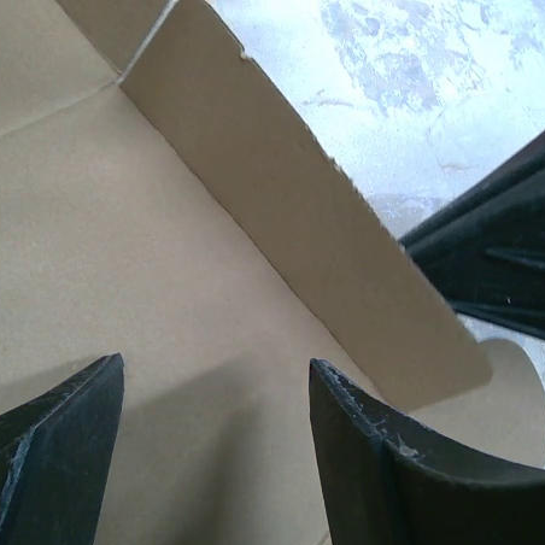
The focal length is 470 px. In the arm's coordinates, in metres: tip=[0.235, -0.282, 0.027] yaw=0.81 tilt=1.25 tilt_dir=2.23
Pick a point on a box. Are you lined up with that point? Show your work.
Box: pixel (57, 211)
Where the gripper would land, going straight down: (193, 381)
Gap right in the image: about -0.052 m
Gap up in the image: about 0.054 m
Image right, in the arm's axes = (cos(yaw), sin(yaw)) = (cos(0.81), sin(0.81)) = (0.689, 0.724)
Image up, in the arm's axes = (-sin(yaw), cos(yaw)) = (-0.724, 0.689)
Move = gap right * image right + gap up * image up = -0.052 * (0.689, 0.724) + 0.054 * (-0.724, 0.689) = (-0.075, 0.000) m
Goal = tip + move = (0.235, -0.282) + (-0.075, 0.000) = (0.160, -0.282) m
Length of the move = sqrt((-0.075)^2 + 0.000^2) = 0.075 m
Lined up (within 0.02 m)? 0.075 >= 0.02, so no
